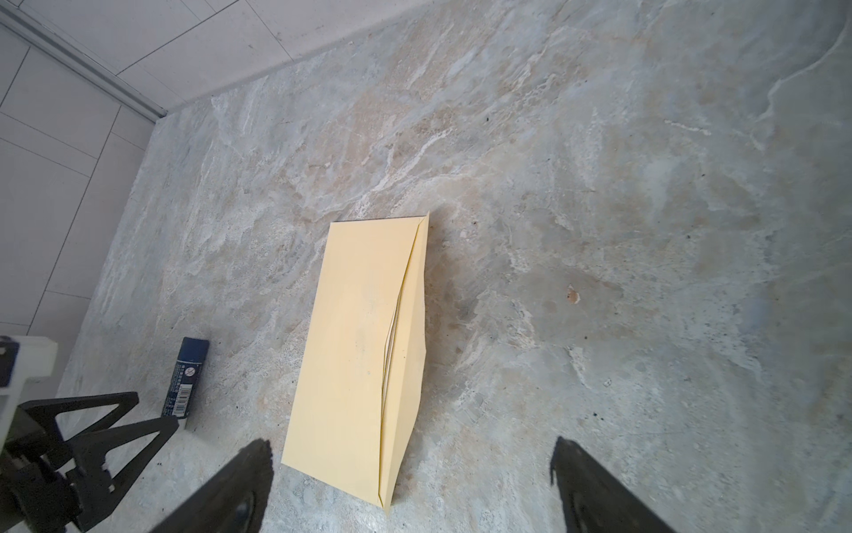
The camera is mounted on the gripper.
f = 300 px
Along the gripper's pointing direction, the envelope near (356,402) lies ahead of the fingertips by 5 in.
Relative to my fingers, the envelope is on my left.
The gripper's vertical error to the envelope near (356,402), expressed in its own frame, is 4 in down.
